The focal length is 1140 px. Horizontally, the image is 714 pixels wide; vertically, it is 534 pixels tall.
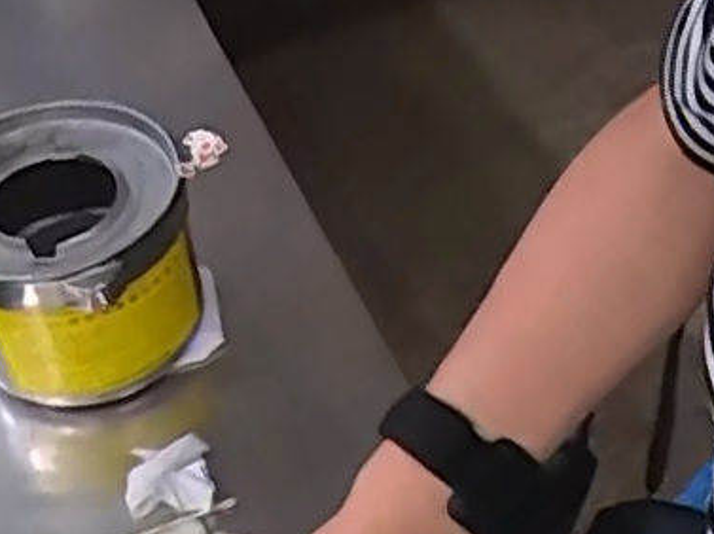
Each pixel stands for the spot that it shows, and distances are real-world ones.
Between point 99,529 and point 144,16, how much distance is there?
34.58 inches

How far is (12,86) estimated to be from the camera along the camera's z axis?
3.936ft

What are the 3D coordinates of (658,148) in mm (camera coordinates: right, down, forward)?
(110, -43, 413)

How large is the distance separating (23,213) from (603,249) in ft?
1.141

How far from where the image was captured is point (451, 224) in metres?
1.963

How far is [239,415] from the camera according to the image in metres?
0.666

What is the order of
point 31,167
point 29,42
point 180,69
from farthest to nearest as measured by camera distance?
point 180,69 → point 29,42 → point 31,167

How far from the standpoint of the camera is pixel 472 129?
6.542ft

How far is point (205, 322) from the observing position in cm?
67.2

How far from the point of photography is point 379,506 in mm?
411

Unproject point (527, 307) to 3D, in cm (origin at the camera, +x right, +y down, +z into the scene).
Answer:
(6.3, 1.5, 42.0)

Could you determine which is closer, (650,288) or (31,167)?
(650,288)

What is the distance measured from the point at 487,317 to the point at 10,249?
0.936ft

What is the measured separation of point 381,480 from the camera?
0.415 meters

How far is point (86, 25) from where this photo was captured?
1280 mm

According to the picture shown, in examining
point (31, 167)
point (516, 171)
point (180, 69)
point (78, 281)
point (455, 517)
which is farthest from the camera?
point (516, 171)

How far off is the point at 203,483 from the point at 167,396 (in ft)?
0.258

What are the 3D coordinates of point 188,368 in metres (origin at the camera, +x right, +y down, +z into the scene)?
(-0.099, 0.060, 0.670)

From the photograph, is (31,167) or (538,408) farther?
(31,167)

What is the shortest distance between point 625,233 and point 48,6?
0.952 metres

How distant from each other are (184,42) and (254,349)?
2.613ft

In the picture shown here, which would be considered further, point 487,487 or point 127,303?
point 127,303

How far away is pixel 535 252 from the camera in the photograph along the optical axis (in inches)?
16.75
